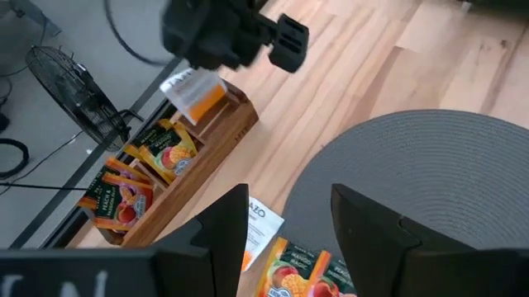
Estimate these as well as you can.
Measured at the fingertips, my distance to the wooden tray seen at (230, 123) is 10.0 inches.
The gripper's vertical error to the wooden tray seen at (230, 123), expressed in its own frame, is 1.2 inches down.
